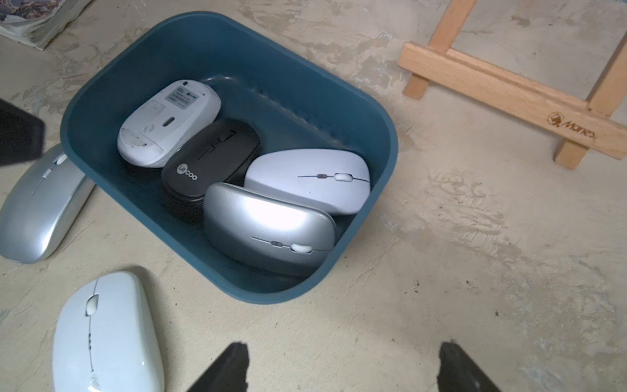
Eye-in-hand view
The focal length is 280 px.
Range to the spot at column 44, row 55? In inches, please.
14.8 inches

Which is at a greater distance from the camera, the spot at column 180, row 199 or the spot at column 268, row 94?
The spot at column 268, row 94

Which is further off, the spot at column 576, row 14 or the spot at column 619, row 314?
The spot at column 576, row 14

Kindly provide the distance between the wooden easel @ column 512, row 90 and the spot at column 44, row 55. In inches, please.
20.1 inches

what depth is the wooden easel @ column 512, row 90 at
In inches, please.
8.4 inches

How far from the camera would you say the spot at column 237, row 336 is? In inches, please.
9.0 inches

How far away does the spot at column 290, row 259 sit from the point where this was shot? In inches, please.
8.7 inches

